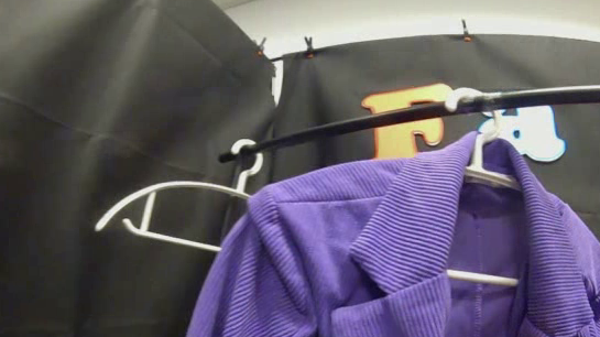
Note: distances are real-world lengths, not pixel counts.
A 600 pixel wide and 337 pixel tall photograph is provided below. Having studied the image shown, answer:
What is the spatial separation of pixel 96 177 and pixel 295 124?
79.1cm

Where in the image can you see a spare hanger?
(164,215)

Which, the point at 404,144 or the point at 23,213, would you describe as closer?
the point at 23,213

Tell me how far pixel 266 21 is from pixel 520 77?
1975mm

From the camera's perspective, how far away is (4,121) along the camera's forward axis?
395 mm

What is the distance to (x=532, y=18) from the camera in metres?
1.51

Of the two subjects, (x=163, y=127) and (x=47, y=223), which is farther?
(x=163, y=127)

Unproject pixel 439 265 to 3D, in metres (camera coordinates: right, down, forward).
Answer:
(0.101, 0.075, 0.229)

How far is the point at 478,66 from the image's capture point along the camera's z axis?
3.030 feet

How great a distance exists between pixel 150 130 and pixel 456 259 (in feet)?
2.17

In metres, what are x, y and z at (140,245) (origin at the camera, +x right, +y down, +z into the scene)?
(-0.314, 0.158, 0.623)

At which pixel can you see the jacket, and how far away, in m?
[357, 336], 0.219 m

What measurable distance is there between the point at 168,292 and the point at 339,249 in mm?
557

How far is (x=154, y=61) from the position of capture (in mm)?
749

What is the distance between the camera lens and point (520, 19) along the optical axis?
5.055 ft

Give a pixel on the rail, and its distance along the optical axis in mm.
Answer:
(555,98), 254 mm

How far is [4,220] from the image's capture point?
0.37 metres

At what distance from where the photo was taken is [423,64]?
1032 millimetres

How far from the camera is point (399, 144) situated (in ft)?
3.19

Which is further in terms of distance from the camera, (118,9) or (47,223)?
(118,9)
